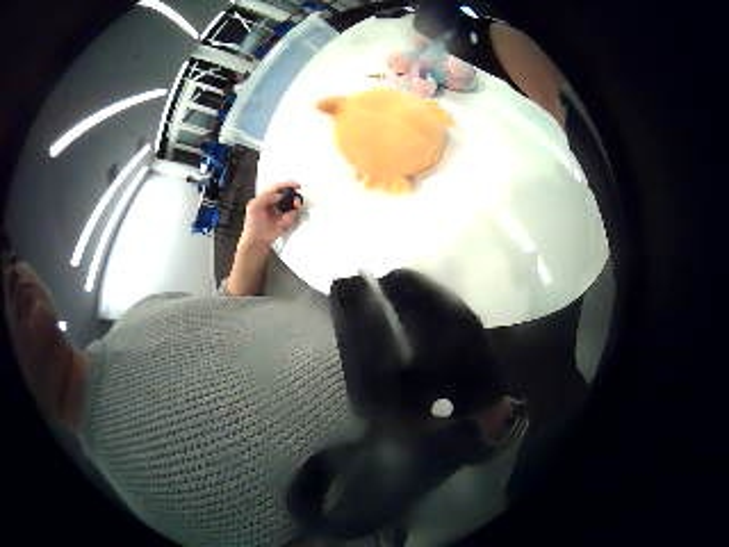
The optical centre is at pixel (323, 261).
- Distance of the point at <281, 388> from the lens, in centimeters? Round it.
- 13 cm
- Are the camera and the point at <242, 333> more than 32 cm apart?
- no
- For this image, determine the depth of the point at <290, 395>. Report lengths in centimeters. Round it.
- 13 cm
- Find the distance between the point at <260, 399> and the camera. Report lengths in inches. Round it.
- 5 in
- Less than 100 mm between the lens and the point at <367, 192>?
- no
